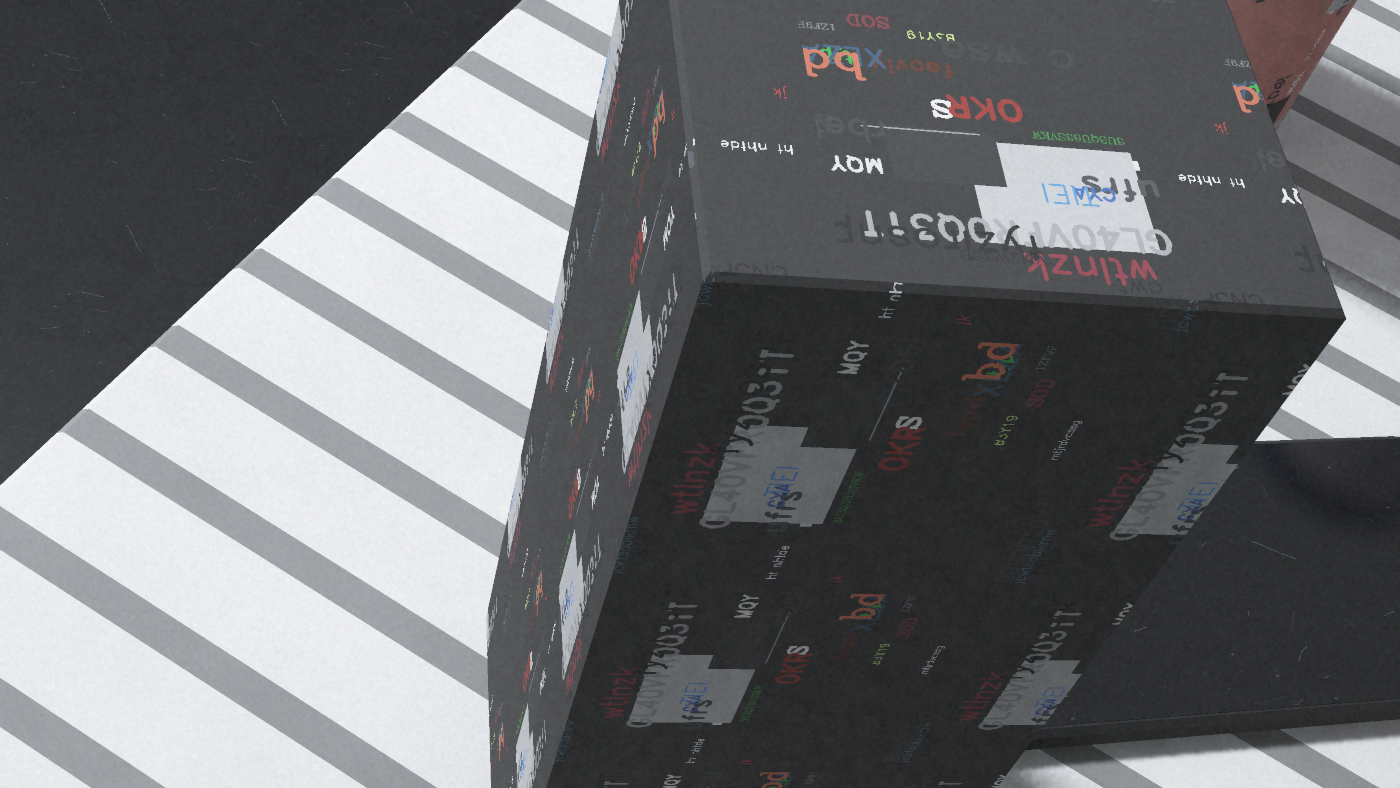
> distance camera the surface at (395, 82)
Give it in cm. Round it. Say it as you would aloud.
one hundred eighty centimetres
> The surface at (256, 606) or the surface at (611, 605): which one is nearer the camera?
the surface at (611, 605)
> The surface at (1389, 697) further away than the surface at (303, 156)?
no
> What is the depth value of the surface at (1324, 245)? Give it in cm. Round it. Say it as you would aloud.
fifty-one centimetres
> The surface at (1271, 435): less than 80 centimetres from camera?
yes
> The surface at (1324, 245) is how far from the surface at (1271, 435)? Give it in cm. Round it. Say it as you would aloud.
seven centimetres
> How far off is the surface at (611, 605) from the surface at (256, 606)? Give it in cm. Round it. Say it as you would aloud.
sixteen centimetres
